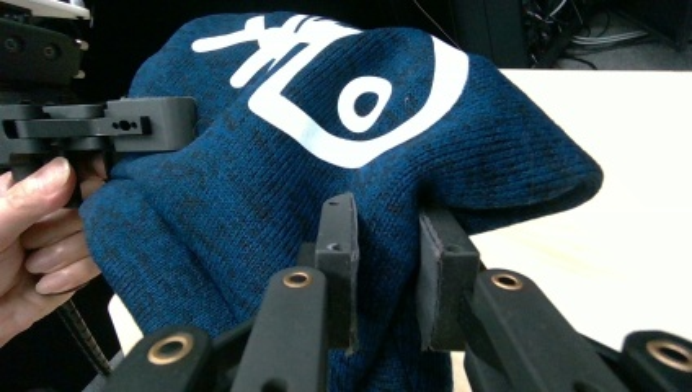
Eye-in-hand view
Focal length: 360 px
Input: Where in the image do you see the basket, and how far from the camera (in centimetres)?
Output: Basket not visible
